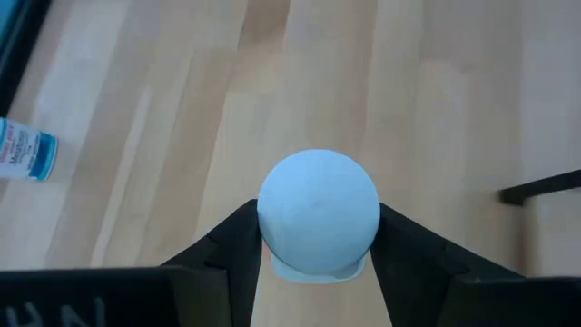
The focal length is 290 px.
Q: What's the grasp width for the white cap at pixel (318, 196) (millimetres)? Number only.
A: 37
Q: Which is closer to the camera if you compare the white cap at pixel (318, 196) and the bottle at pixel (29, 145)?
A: white cap
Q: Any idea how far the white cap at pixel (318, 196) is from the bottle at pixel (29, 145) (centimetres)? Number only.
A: 31.9
